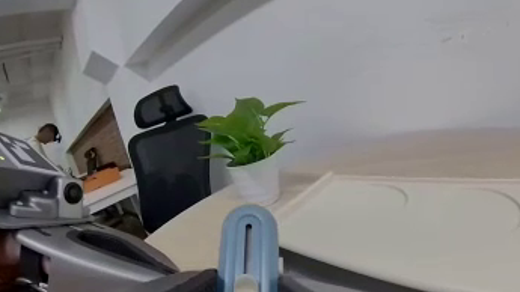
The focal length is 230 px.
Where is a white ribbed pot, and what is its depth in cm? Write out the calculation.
Pixel: (255, 181)
Opposite edges: (237, 189), (278, 178)
Apparent size = √((278 − 237)² + (189 − 178)²) = 42 px
Physical size ≈ 8.4 cm
Distance = focal length × physical size / apparent size = 230 × 8.4 / 42 = 46.0 cm
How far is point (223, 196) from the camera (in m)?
0.59
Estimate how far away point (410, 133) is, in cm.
64.5
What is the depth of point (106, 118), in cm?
242.7
